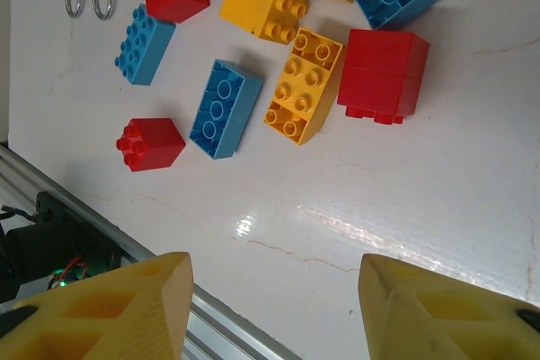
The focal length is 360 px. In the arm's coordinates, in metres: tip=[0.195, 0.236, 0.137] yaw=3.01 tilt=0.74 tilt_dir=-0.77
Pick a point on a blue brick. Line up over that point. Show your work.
Blue brick: at (233, 88)
Where the gripper would land: (410, 194)
Error right in the picture ≈ -0.112 m
Error up in the picture ≈ 0.062 m
Picture right, in the arm's axes = (cos(yaw), sin(yaw)) = (cos(3.01), sin(3.01)) = (-0.991, 0.131)
Picture up, in the arm's axes = (-sin(yaw), cos(yaw)) = (-0.131, -0.991)
Move = error right * picture right + error up * picture up = -0.112 * (-0.991, 0.131) + 0.062 * (-0.131, -0.991) = (0.103, -0.076) m
Goal = tip + move = (0.195, 0.236) + (0.103, -0.076) = (0.298, 0.160) m
Length of the move = sqrt(0.103^2 + (-0.076)^2) = 0.128 m
Lined up before moving (within 0.02 m)? 0.128 >= 0.02, so no
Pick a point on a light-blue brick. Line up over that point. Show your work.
Light-blue brick: at (149, 35)
Where the gripper would land: (410, 194)
Error right in the picture ≈ -0.207 m
Error up in the picture ≈ 0.112 m
Picture right, in the arm's axes = (cos(yaw), sin(yaw)) = (cos(3.01), sin(3.01)) = (-0.991, 0.131)
Picture up, in the arm's axes = (-sin(yaw), cos(yaw)) = (-0.131, -0.991)
Move = error right * picture right + error up * picture up = -0.207 * (-0.991, 0.131) + 0.112 * (-0.131, -0.991) = (0.190, -0.138) m
Goal = tip + move = (0.195, 0.236) + (0.190, -0.138) = (0.385, 0.098) m
Length of the move = sqrt(0.190^2 + (-0.138)^2) = 0.235 m
Lined up before moving (within 0.02 m)? 0.235 >= 0.02, so no
